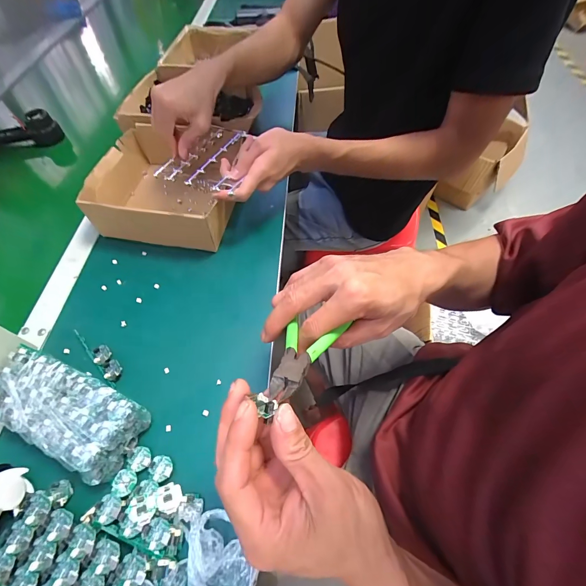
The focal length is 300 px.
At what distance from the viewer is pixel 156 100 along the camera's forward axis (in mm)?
420

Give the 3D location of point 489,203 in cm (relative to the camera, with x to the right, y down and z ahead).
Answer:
(89.9, -40.7, 148.1)

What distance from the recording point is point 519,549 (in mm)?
204

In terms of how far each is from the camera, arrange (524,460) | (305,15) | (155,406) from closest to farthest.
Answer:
(524,460), (155,406), (305,15)

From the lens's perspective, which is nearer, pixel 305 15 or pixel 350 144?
pixel 350 144

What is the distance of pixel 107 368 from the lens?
0.356 m

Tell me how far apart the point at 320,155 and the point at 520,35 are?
24.2 centimetres

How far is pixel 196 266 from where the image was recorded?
455 mm

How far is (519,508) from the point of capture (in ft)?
0.677

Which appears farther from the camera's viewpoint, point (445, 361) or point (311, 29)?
point (311, 29)

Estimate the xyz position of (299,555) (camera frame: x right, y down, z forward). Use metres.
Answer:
(0.003, 0.150, 0.167)

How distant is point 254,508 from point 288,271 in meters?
0.825

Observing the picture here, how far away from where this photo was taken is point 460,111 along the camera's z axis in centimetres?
43.1

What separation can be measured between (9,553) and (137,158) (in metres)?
0.559

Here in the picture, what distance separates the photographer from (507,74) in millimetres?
387

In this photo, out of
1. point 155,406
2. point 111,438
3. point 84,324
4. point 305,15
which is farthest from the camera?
point 305,15

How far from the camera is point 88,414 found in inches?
11.56

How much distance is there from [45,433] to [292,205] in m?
0.609

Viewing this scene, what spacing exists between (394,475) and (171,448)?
27.8cm

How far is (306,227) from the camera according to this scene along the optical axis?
2.417ft

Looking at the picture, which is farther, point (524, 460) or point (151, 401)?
point (151, 401)

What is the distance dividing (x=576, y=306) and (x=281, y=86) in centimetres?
77.1

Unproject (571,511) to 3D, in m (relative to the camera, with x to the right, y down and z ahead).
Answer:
(0.156, 0.123, 0.174)
